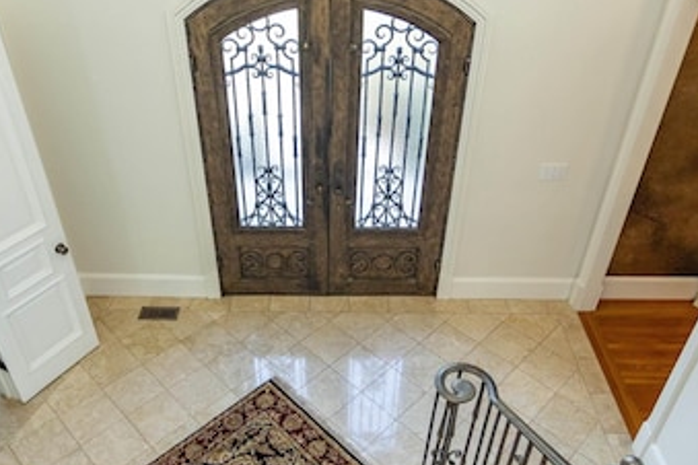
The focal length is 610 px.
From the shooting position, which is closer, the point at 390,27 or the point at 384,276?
the point at 390,27

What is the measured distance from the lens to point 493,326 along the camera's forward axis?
14.5 feet

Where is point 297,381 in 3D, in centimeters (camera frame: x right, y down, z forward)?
(-34, 97, 396)

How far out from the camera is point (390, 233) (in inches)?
171

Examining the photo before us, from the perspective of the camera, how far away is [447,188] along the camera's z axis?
4.13 metres

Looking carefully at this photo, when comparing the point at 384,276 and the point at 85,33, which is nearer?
the point at 85,33

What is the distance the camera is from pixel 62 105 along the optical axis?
3.75m

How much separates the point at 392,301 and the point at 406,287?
0.50ft

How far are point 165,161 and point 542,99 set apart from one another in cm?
241

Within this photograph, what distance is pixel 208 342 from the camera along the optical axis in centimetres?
422

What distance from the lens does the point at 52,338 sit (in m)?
3.85

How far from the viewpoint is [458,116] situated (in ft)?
12.6

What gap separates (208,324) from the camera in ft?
14.3

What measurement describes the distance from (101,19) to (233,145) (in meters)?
1.04

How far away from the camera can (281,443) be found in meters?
3.57

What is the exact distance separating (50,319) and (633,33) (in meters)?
3.88

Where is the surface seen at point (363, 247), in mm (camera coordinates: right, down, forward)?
(100, 111, 4400)

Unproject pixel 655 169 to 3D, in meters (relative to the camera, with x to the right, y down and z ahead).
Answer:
(2.06, -0.42, 4.18)

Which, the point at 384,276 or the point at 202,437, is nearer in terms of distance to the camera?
the point at 202,437

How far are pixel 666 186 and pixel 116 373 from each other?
12.8 feet

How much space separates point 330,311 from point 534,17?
7.78ft
